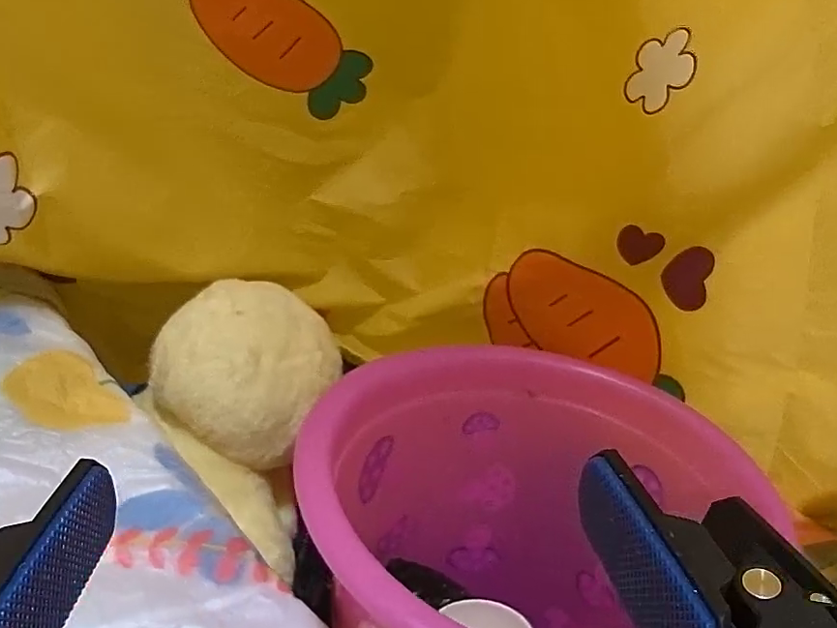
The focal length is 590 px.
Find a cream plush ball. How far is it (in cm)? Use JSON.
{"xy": [245, 355], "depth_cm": 37.5}
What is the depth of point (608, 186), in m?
0.389
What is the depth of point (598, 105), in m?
0.393
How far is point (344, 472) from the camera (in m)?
0.276
